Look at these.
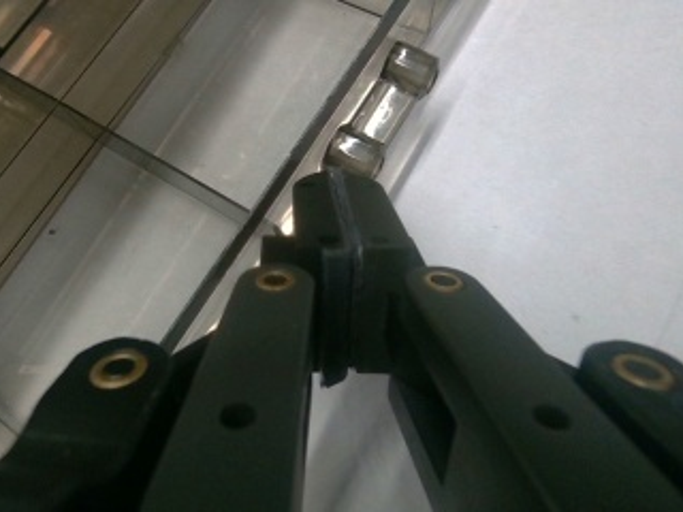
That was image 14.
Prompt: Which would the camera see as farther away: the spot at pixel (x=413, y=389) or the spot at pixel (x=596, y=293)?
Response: spot at pixel (x=596, y=293)

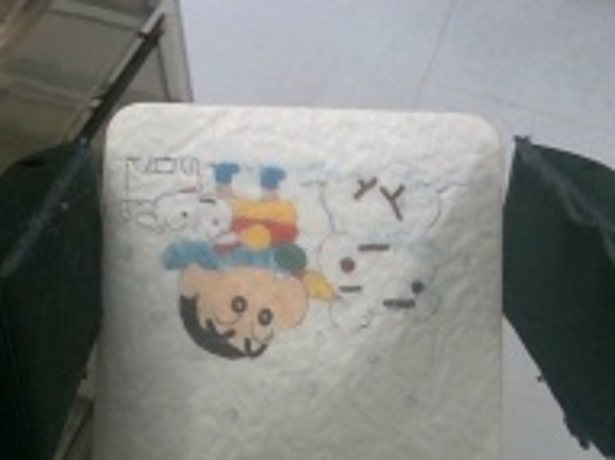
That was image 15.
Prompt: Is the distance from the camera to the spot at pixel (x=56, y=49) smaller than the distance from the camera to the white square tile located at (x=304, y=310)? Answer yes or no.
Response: no

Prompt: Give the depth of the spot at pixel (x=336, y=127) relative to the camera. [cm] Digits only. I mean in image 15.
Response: 9.2

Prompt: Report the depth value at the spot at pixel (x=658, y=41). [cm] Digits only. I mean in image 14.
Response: 12.3

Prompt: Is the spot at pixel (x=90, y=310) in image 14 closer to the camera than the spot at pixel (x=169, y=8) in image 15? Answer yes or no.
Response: yes

